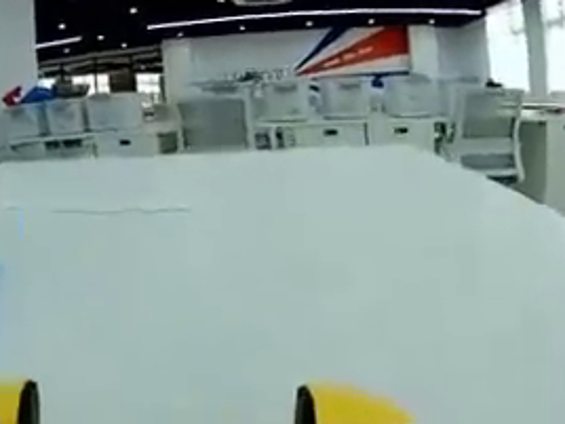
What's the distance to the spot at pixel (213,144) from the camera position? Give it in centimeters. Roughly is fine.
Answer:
approximately 248 cm
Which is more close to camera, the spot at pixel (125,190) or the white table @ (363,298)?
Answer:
the white table @ (363,298)
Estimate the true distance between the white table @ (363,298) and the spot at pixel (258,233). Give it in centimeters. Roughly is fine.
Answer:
approximately 18 cm
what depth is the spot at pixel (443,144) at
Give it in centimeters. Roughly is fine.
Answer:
approximately 249 cm
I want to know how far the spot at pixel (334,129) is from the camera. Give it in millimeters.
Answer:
approximately 2451 mm
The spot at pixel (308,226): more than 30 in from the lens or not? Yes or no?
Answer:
no
